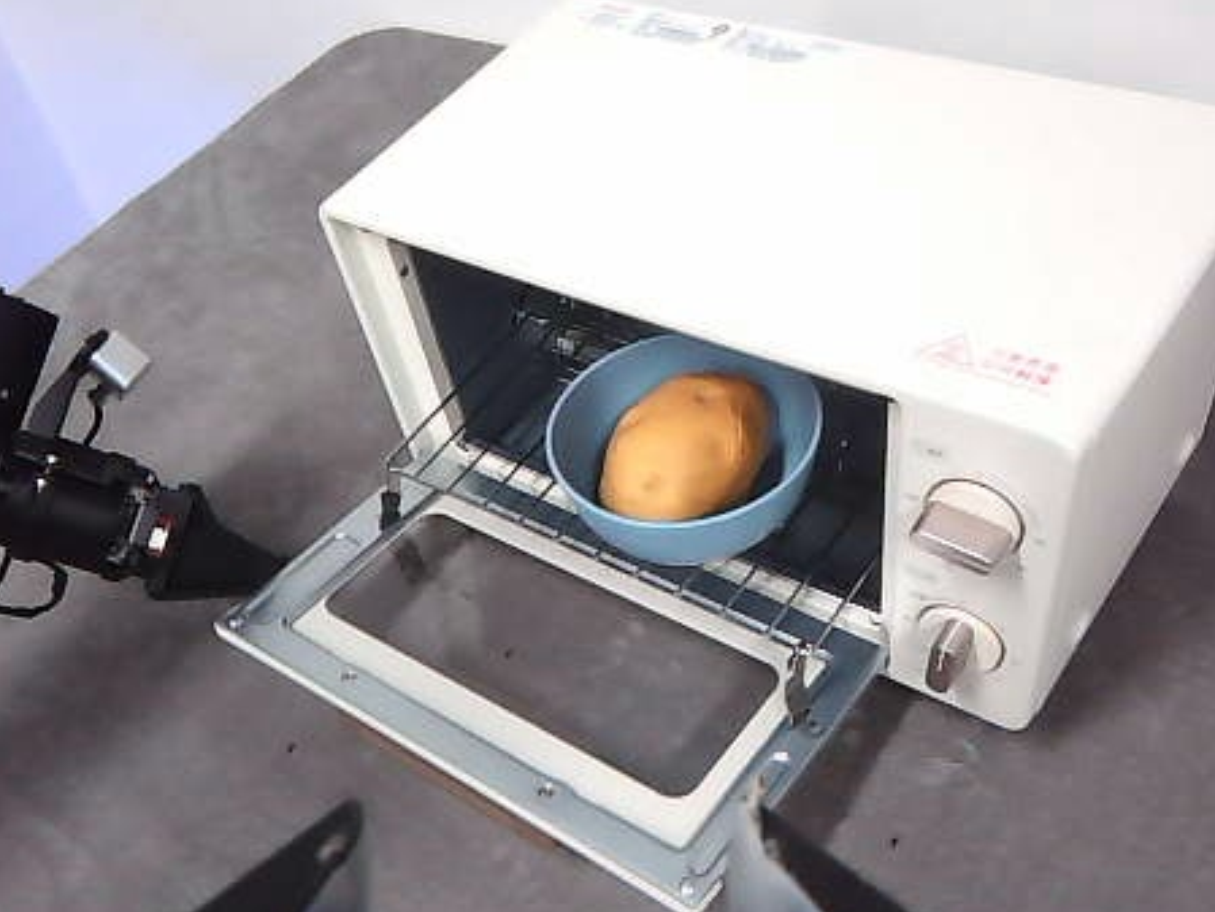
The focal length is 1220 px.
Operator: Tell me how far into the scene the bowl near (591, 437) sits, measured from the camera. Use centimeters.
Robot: Around 55.8 centimetres.
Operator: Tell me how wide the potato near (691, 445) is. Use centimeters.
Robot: 6.8 centimetres
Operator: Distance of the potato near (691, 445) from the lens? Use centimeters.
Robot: It's about 51.3 centimetres away.
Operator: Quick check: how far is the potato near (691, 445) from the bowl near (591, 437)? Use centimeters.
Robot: Somewhere around 6.1 centimetres.
